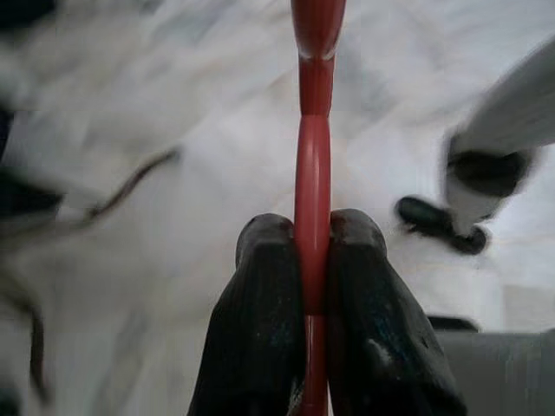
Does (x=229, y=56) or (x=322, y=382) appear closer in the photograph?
(x=322, y=382)

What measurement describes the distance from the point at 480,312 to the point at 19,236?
1.067 metres

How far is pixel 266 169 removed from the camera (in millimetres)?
827

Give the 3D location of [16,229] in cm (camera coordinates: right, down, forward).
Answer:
(-67.4, 6.2, 88.3)

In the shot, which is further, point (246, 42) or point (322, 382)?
point (246, 42)

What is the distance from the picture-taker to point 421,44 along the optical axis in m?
0.855

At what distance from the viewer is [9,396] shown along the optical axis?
79.8 cm

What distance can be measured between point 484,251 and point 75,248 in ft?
3.001

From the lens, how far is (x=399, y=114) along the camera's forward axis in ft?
2.666

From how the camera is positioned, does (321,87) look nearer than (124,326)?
Yes

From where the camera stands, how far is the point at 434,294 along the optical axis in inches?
26.60

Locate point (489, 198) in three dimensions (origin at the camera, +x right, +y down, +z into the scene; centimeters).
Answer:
(25.1, -0.7, 42.2)

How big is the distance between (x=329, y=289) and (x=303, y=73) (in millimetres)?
57

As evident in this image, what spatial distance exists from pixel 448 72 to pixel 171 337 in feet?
2.915

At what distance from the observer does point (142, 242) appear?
2.731 ft

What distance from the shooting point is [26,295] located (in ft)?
2.756

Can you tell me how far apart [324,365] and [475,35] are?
100.0 centimetres

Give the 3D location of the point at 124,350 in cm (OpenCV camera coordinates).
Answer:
(-35.7, 33.1, 78.8)

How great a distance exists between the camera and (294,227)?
3.33 inches

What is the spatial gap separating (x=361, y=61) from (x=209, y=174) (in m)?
0.464

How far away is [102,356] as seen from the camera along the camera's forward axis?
792 mm
